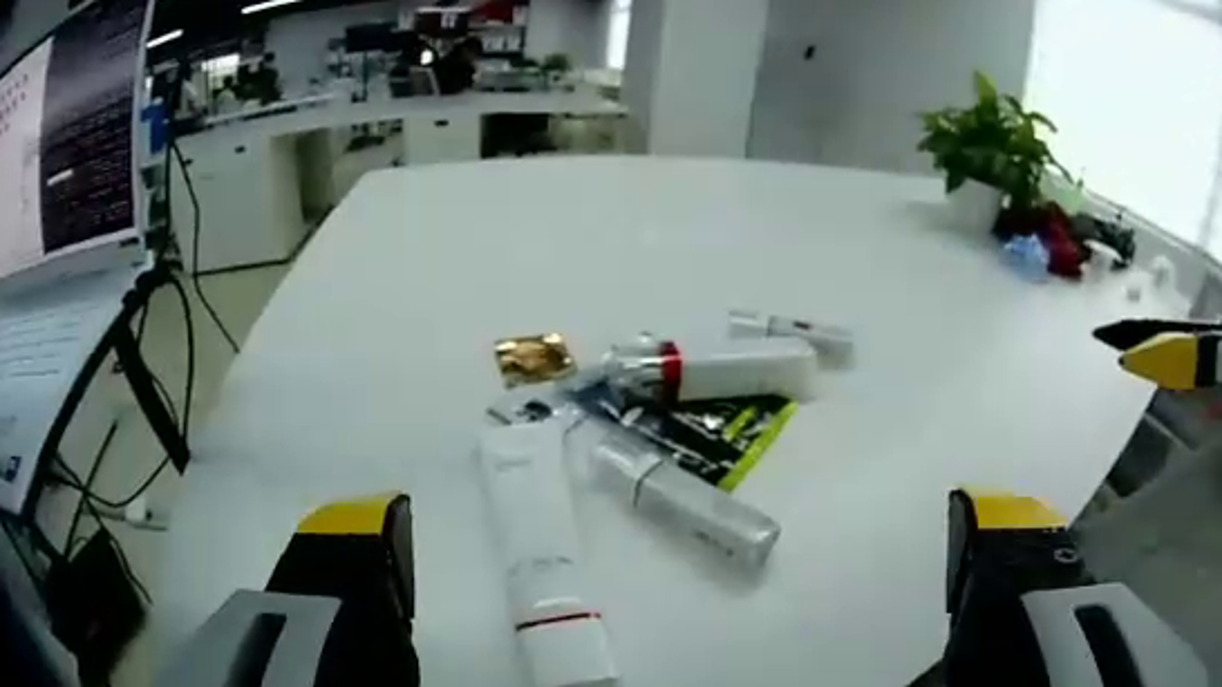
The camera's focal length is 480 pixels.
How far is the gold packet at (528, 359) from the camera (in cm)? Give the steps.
True size: about 6.2 cm
Edge pixels: (498, 364), (569, 354)
Apparent size = sqrt((569 - 498)^2 + (364 - 354)^2) = 72 px
Depth = focal length * true size / apparent size = 480 * 6.2 / 72 = 41.3 cm
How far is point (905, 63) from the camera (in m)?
2.30
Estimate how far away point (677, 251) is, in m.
0.63
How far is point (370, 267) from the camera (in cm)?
50.9
